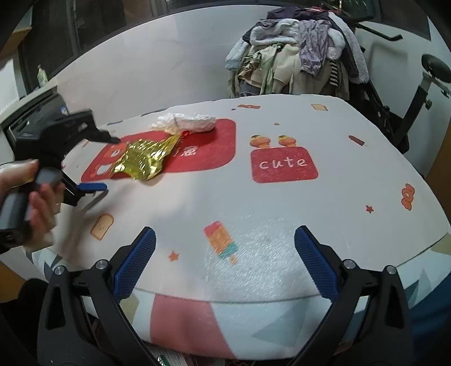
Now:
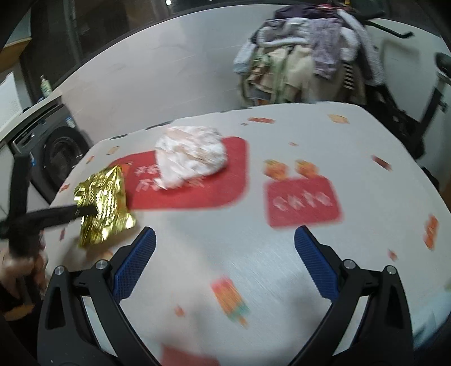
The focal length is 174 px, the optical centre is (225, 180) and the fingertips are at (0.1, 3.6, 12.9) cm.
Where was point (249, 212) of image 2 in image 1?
[236, 172]
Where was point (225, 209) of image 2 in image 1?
[215, 170]
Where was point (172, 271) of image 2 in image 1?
[167, 221]
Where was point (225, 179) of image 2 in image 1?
[215, 149]
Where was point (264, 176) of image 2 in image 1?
[250, 146]
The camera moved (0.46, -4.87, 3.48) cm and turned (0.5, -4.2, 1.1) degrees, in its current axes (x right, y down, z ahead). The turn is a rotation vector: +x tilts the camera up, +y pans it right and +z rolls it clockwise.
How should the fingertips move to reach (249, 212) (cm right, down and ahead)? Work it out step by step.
Same point in image 1: (236, 172)
Lens distortion: small
Corrected for the turn = (236, 172) rotated by (-0.5, 4.2, -1.1) degrees = (249, 173)
Shift in y = 173 − 212 = -39 px
Pixels from centre = 173 − 180 = -7 px
Depth = (focal length × move down − pixels from centre × move ahead) ÷ shift = (174 × (-4.87) − (-7) × 3.48) ÷ (-39) = (-847.38 − (-24.36)) ÷ (-39) = -823.02 ÷ (-39) = 21.1 cm
Right of the camera = (x − centre x) × depth ÷ focal length = (249 − 225) × 21.1 ÷ 174 = 2.9 cm
Down from the camera = (y − centre y) × depth ÷ focal length = (212 − 180) × 21.1 ÷ 174 = 3.9 cm
Offset = (right, down, depth) − fingertips = (2.9, 3.9, 21.1) − (0.1, 3.6, 12.9) = (2.8, 0.3, 8.2) cm
Would closing now pinch that exact spot? no
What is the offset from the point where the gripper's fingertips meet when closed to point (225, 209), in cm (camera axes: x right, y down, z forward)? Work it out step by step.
Same point in image 1: (215, 170)
Lens distortion: small
Corrected for the turn = (215, 170) rotated by (-0.5, 4.2, -1.1) degrees = (228, 172)
Shift in y = 172 − 209 = -37 px
Pixels from centre = 172 − 180 = -8 px
Depth = (focal length × move down − pixels from centre × move ahead) ÷ shift = (174 × (-4.87) − (-8) × 3.48) ÷ (-37) = (-847.38 − (-27.84)) ÷ (-37) = -819.54 ÷ (-37) = 22.1 cm
Right of the camera = (x − centre x) × depth ÷ focal length = (225 − 225) × 22.1 ÷ 174 = 0.0 cm
Down from the camera = (y − centre y) × depth ÷ focal length = (209 − 180) × 22.1 ÷ 174 = 3.7 cm
Offset = (right, down, depth) − fingertips = (0.0, 3.7, 22.1) − (0.1, 3.6, 12.9) = (-0.1, 0.1, 9.2) cm
Would closing now pinch that exact spot? no
